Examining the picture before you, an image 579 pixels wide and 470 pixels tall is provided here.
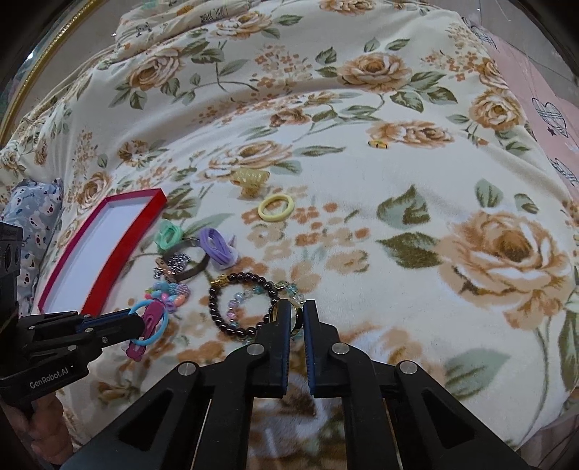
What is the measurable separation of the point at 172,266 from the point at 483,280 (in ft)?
0.972

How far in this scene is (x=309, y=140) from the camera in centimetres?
32.6

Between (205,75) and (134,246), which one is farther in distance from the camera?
(205,75)

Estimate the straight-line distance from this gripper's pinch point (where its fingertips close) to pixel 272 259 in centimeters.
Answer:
7.5

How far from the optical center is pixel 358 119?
35.2 centimetres

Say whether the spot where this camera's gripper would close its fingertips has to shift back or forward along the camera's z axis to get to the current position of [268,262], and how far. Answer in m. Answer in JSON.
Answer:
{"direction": "forward", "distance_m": 0.065}

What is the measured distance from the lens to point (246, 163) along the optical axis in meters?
0.316

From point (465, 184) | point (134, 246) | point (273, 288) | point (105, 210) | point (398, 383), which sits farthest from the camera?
point (105, 210)

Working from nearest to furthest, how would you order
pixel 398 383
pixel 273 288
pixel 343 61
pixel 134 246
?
pixel 398 383 < pixel 273 288 < pixel 134 246 < pixel 343 61

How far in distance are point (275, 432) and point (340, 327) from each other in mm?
79

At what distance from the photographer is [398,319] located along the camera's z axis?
0.129m

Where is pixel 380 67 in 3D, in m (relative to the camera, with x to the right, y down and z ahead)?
(0.215, -0.448, 0.382)

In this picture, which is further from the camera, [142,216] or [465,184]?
[142,216]

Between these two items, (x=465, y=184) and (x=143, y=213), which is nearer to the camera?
(x=465, y=184)

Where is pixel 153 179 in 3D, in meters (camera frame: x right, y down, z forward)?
(-0.304, -0.148, 0.398)

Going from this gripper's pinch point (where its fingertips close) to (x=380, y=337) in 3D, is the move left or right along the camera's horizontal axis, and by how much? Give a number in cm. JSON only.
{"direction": "right", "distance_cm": 5.3}

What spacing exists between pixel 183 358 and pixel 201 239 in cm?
11.1

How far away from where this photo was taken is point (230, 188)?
288 mm

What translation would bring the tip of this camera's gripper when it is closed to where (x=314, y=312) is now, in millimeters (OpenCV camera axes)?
(9, -4, -22)

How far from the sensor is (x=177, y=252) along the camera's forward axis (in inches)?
9.26

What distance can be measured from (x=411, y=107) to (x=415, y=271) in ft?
1.422

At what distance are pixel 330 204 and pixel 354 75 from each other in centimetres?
43.1

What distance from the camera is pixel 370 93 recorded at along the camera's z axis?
41.7 cm

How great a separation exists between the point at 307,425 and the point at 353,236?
15.0 cm

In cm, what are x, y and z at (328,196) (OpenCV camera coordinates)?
(3.7, -5.5, 23.2)

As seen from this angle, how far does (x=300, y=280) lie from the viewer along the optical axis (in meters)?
0.173

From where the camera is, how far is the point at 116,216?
0.333 meters
